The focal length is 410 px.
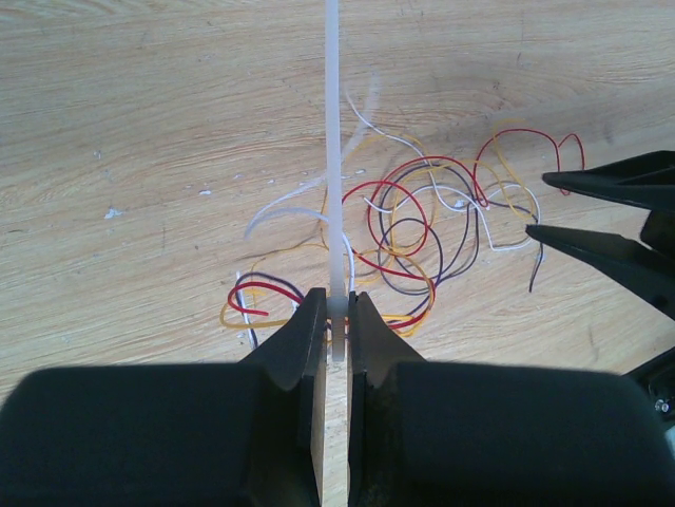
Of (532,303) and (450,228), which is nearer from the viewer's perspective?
(450,228)

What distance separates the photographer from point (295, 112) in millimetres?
342

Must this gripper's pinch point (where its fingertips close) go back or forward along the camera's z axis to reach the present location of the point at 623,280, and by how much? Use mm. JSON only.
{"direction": "forward", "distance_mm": 89}

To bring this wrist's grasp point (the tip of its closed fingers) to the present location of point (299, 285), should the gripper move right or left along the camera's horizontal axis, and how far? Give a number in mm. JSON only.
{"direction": "left", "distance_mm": 26}

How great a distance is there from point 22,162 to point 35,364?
138 millimetres

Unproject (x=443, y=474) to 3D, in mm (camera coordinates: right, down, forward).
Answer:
(7, 16, 29)

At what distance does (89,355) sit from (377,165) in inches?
10.68

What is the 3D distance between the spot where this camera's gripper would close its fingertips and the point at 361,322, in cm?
4.5

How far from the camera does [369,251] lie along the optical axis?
36.6cm

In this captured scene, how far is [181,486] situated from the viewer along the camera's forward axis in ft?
0.10

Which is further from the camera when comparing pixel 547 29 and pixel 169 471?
pixel 547 29

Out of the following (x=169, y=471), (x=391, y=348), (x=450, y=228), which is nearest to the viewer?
(x=169, y=471)

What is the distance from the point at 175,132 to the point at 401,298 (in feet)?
0.76

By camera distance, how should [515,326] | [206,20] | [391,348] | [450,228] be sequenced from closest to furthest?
[391,348], [206,20], [450,228], [515,326]

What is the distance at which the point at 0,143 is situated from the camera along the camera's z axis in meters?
0.27

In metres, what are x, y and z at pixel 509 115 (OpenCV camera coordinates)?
(0.176, -0.142, 0.419)

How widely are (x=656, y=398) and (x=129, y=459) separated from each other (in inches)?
24.30

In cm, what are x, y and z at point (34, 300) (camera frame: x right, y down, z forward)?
(-20.8, 3.1, 28.0)

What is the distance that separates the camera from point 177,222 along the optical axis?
0.31 m

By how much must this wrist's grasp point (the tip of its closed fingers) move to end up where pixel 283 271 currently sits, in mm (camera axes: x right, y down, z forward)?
(-39, -4, 190)

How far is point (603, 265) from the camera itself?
0.24 m

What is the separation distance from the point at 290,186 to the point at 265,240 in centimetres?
4.9

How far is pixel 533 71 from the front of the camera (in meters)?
0.43

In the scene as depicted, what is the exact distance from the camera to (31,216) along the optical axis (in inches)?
10.98

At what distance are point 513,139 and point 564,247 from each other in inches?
8.08

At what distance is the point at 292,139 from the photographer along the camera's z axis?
1.120 feet

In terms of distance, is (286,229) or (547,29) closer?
(286,229)
